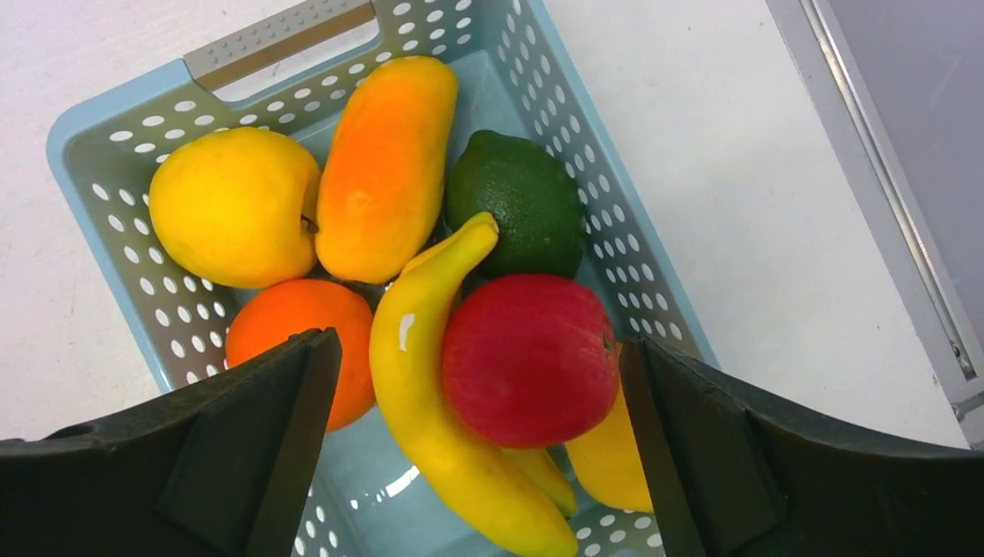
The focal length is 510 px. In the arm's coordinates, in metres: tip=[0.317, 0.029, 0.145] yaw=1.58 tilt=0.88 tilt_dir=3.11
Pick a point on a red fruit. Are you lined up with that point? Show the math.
Red fruit: at (530, 356)
Spot straight below the gripper: (472, 324)
Error right in the picture ~ 0.022 m
Error up in the picture ~ -0.011 m
Picture right, in the arm's axes = (cos(yaw), sin(yaw)) = (cos(1.58), sin(1.58)) = (-0.009, 1.000)
Picture up, in the arm's axes = (-sin(yaw), cos(yaw)) = (-1.000, -0.009)
Move = error right * picture right + error up * picture up = 0.022 * (-0.009, 1.000) + (-0.011) * (-1.000, -0.009) = (0.011, 0.022) m
Target = tip + move = (0.317, 0.029) + (0.011, 0.022) = (0.328, 0.051) m
Length of the move = sqrt(0.011**2 + 0.022**2) = 0.025 m
Lined up (within 0.02 m)? 0.025 >= 0.02, so no
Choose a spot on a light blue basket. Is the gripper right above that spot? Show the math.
Light blue basket: at (377, 515)
Spot straight below the gripper: (472, 324)
Error right in the picture ~ -0.051 m
Error up in the picture ~ -0.116 m
Picture right, in the arm's axes = (cos(yaw), sin(yaw)) = (cos(1.58), sin(1.58)) = (-0.009, 1.000)
Picture up, in the arm's axes = (-sin(yaw), cos(yaw)) = (-1.000, -0.009)
Move = error right * picture right + error up * picture up = -0.051 * (-0.009, 1.000) + (-0.116) * (-1.000, -0.009) = (0.116, -0.050) m
Target = tip + move = (0.317, 0.029) + (0.116, -0.050) = (0.433, -0.021) m
Length of the move = sqrt(0.116**2 + (-0.050)**2) = 0.126 m
Lined up (within 0.02 m)? 0.126 >= 0.02, so no
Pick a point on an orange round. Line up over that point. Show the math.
Orange round: at (302, 304)
Spot straight below the gripper: (472, 324)
Error right in the picture ~ -0.075 m
Error up in the picture ~ 0.007 m
Picture right, in the arm's axes = (cos(yaw), sin(yaw)) = (cos(1.58), sin(1.58)) = (-0.009, 1.000)
Picture up, in the arm's axes = (-sin(yaw), cos(yaw)) = (-1.000, -0.009)
Move = error right * picture right + error up * picture up = -0.075 * (-0.009, 1.000) + 0.007 * (-1.000, -0.009) = (-0.006, -0.075) m
Target = tip + move = (0.317, 0.029) + (-0.006, -0.075) = (0.311, -0.046) m
Length of the move = sqrt((-0.006)**2 + (-0.075)**2) = 0.075 m
Already lined up (within 0.02 m)? 0.075 >= 0.02, so no
